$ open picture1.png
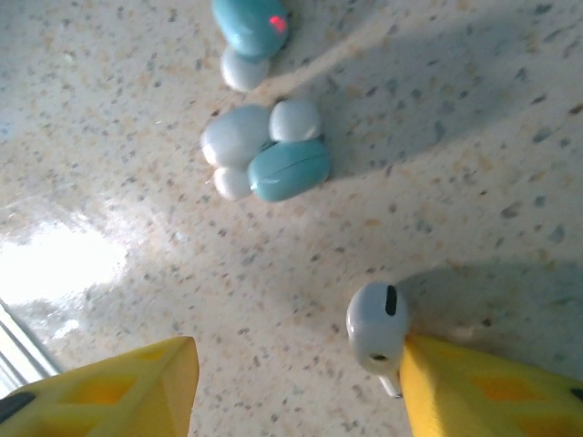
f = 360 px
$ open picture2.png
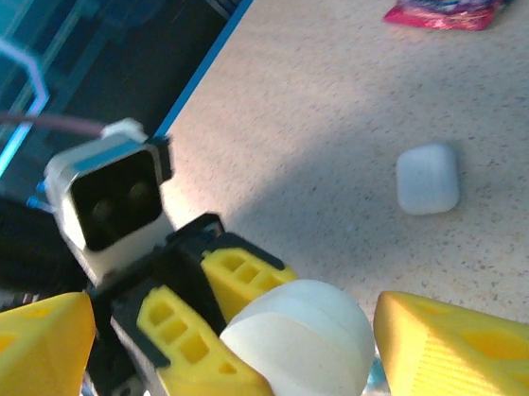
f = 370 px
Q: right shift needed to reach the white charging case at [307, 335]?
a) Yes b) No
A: a
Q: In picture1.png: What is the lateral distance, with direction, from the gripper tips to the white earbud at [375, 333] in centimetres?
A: 1.8 cm right.
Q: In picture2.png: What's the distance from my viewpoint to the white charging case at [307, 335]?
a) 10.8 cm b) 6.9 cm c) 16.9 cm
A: a
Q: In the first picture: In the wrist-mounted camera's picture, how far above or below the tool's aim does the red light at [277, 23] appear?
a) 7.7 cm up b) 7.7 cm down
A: a
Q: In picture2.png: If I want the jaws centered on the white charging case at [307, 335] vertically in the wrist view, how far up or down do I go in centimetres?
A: 1.8 cm down.
